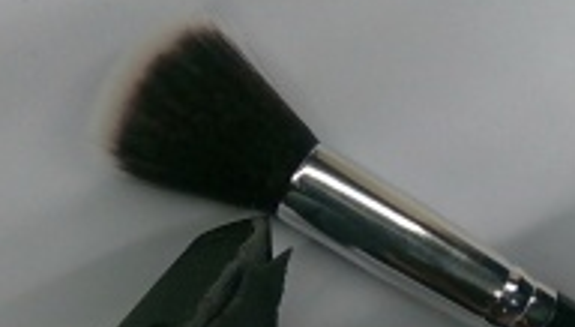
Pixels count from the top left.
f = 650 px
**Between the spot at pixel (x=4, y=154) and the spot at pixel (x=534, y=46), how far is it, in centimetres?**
My estimate is 9.8 cm.

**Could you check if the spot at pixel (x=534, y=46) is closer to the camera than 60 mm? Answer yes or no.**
no

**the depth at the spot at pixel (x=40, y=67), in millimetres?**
Looks like 128 mm.

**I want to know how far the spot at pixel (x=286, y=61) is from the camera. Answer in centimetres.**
Roughly 12.4 cm.

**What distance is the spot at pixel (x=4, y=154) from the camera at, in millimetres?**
The spot at pixel (x=4, y=154) sits about 125 mm away.

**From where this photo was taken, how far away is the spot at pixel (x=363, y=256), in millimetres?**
Its depth is about 107 mm.

